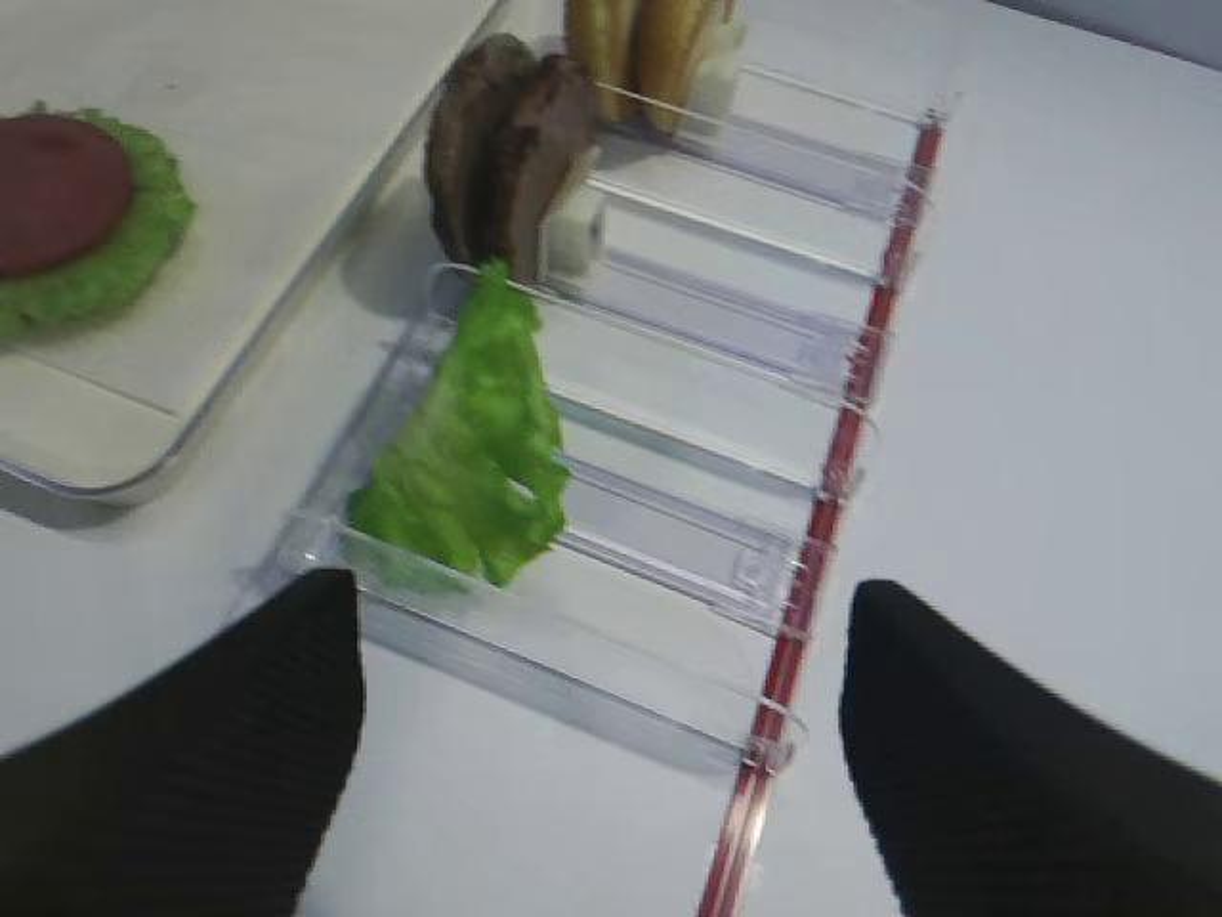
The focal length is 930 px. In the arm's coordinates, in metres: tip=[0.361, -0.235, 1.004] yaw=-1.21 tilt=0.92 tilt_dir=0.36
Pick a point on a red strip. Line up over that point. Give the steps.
Red strip: at (749, 803)
Spot straight below the gripper: (606, 838)
Offset right in the picture ≈ 0.047 m
Offset up in the picture ≈ 0.011 m
Picture right, in the arm's axes = (cos(yaw), sin(yaw)) = (cos(-1.21), sin(-1.21)) = (0.353, -0.936)
Picture up, in the arm's axes = (-sin(yaw), cos(yaw)) = (0.936, 0.353)
Move = offset right × picture right + offset up × picture up = 0.047 × (0.353, -0.936) + 0.011 × (0.936, 0.353) = (0.027, -0.040) m
New position = tip + move = (0.361, -0.235) + (0.027, -0.040) = (0.388, -0.275) m
Length of the move = √(0.027² + (-0.040)²) = 0.048 m
Lined up before moving (within 0.02 m)? 0.048 ≥ 0.02, so no
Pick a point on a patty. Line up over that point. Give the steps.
Patty: at (65, 172)
Spot straight below the gripper: (606, 838)
Offset right in the picture ≈ -0.220 m
Offset up in the picture ≈ 0.241 m
Picture right, in the arm's axes = (cos(yaw), sin(yaw)) = (cos(-1.21), sin(-1.21)) = (0.353, -0.936)
Picture up, in the arm's axes = (-sin(yaw), cos(yaw)) = (0.936, 0.353)
Move = offset right × picture right + offset up × picture up = -0.220 × (0.353, -0.936) + 0.241 × (0.936, 0.353) = (0.148, 0.291) m
New position = tip + move = (0.361, -0.235) + (0.148, 0.291) = (0.509, 0.056) m
Length of the move = √(0.148² + 0.291²) = 0.326 m
Lined up before moving (within 0.02 m)? 0.326 ≥ 0.02, so no
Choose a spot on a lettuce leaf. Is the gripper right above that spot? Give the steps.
Lettuce leaf: at (464, 488)
Spot straight below the gripper: (606, 838)
Offset right in the picture ≈ -0.046 m
Offset up in the picture ≈ 0.095 m
Picture right, in the arm's axes = (cos(yaw), sin(yaw)) = (cos(-1.21), sin(-1.21)) = (0.353, -0.936)
Picture up, in the arm's axes = (-sin(yaw), cos(yaw)) = (0.936, 0.353)
Move = offset right × picture right + offset up × picture up = -0.046 × (0.353, -0.936) + 0.095 × (0.936, 0.353) = (0.073, 0.077) m
New position = tip + move = (0.361, -0.235) + (0.073, 0.077) = (0.434, -0.158) m
Length of the move = √(0.073² + 0.077²) = 0.106 m
Lined up (within 0.02 m)? 0.106 ≥ 0.02, so no
